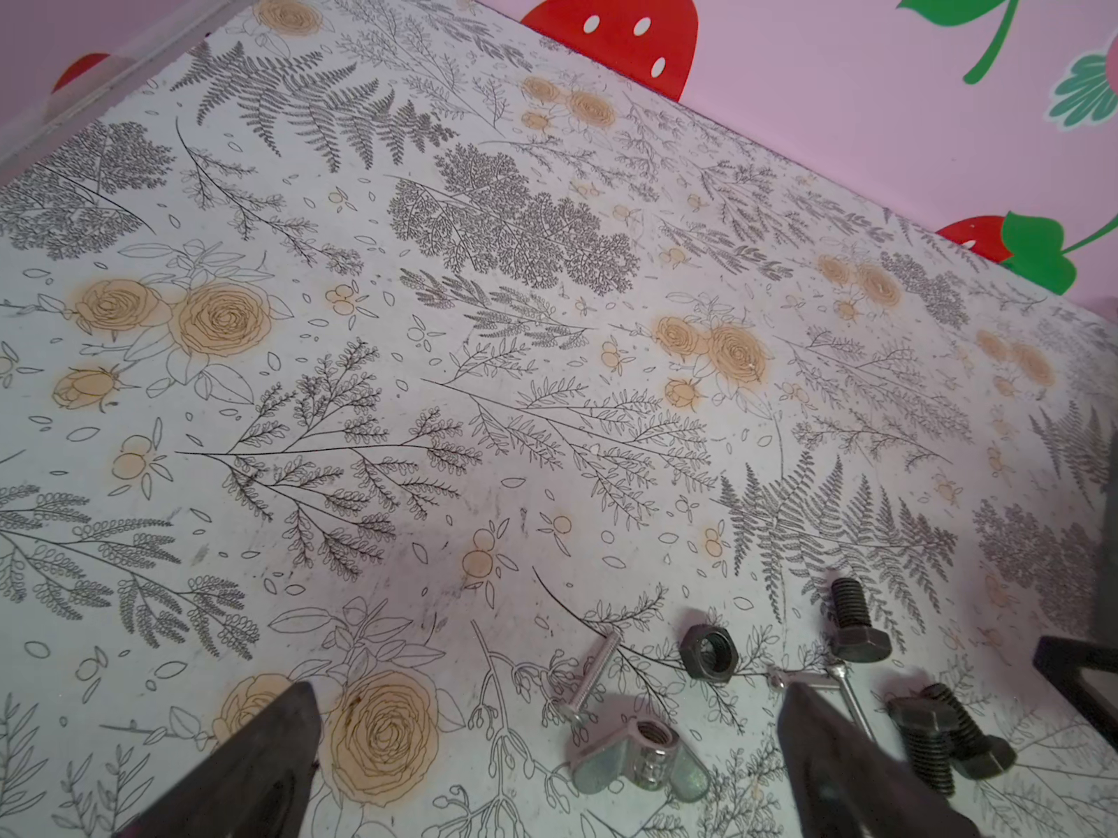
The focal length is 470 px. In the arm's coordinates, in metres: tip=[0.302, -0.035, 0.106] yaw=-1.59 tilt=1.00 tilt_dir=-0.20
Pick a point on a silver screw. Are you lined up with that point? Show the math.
Silver screw: at (568, 708)
Going straight down, the gripper lands at: (486, 705)
Gap right in the picture ≈ 0.031 m
Gap up in the picture ≈ -0.001 m
Picture right, in the arm's axes = (cos(yaw), sin(yaw)) = (cos(-1.59), sin(-1.59)) = (-0.019, -1.000)
Picture up, in the arm's axes = (-sin(yaw), cos(yaw)) = (1.000, -0.019)
Move = gap right × picture right + gap up × picture up = 0.031 × (-0.019, -1.000) + (-0.001) × (1.000, -0.019) = (-0.002, -0.031) m
Goal = tip + move = (0.302, -0.035) + (-0.002, -0.031) = (0.300, -0.066) m
Length of the move = √((-0.002)² + (-0.031)²) = 0.031 m
Lined up (within 0.02 m)? 0.031 ≥ 0.02, so no
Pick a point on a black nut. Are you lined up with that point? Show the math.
Black nut: at (708, 650)
Going straight down, the gripper lands at: (486, 705)
Gap right in the picture ≈ 0.097 m
Gap up in the picture ≈ 0.020 m
Picture right, in the arm's axes = (cos(yaw), sin(yaw)) = (cos(-1.59), sin(-1.59)) = (-0.019, -1.000)
Picture up, in the arm's axes = (-sin(yaw), cos(yaw)) = (1.000, -0.019)
Move = gap right × picture right + gap up × picture up = 0.097 × (-0.019, -1.000) + 0.020 × (1.000, -0.019) = (0.018, -0.097) m
Goal = tip + move = (0.302, -0.035) + (0.018, -0.097) = (0.320, -0.132) m
Length of the move = √(0.018² + (-0.097)²) = 0.099 m
Lined up (within 0.02 m)? 0.099 ≥ 0.02, so no
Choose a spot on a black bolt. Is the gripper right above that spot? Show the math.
Black bolt: at (861, 644)
Going straight down, the gripper lands at: (486, 705)
Gap right in the picture ≈ 0.161 m
Gap up in the picture ≈ 0.022 m
Picture right, in the arm's axes = (cos(yaw), sin(yaw)) = (cos(-1.59), sin(-1.59)) = (-0.019, -1.000)
Picture up, in the arm's axes = (-sin(yaw), cos(yaw)) = (1.000, -0.019)
Move = gap right × picture right + gap up × picture up = 0.161 × (-0.019, -1.000) + 0.022 × (1.000, -0.019) = (0.019, -0.161) m
Goal = tip + move = (0.302, -0.035) + (0.019, -0.161) = (0.321, -0.196) m
Length of the move = √(0.019² + (-0.161)²) = 0.162 m
Lined up (within 0.02 m)? 0.162 ≥ 0.02, so no
